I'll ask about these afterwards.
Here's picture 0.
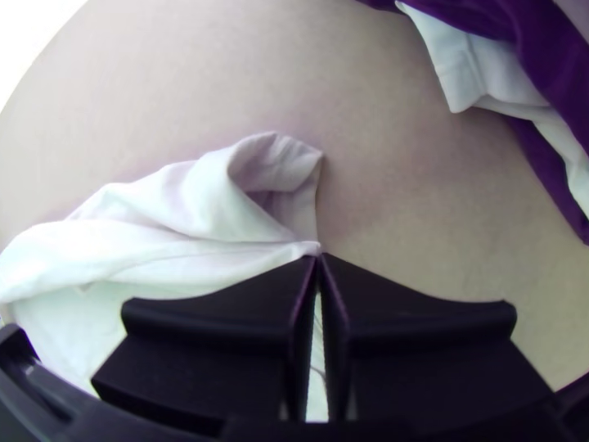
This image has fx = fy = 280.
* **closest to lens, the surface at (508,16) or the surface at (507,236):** the surface at (508,16)
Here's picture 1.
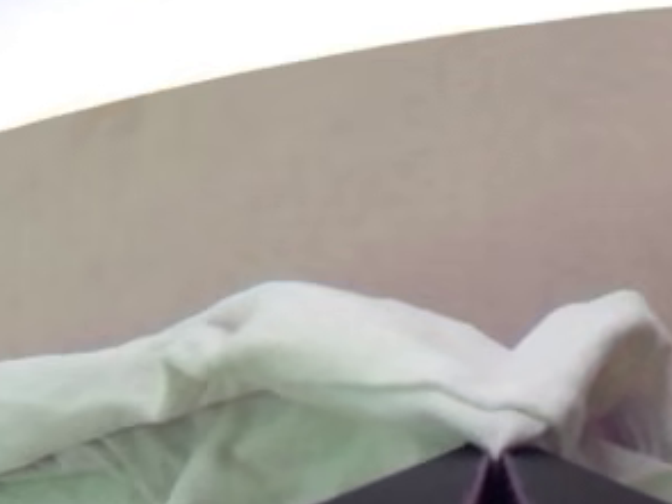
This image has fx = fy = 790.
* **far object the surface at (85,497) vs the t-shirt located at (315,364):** the surface at (85,497)
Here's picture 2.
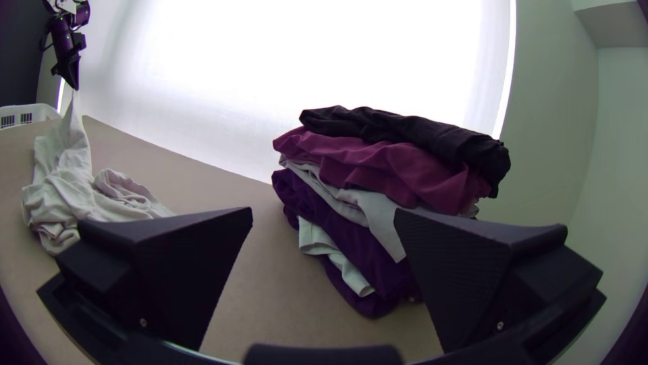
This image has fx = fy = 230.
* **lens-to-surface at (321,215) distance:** 31 cm
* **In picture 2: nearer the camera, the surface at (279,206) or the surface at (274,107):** the surface at (279,206)
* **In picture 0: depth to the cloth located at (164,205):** 13 cm
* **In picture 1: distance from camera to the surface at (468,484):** 8 cm
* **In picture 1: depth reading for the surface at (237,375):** 18 cm
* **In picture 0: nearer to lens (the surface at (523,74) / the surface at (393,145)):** the surface at (523,74)
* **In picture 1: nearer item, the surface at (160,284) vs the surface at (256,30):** the surface at (160,284)
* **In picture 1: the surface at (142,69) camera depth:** 35 cm
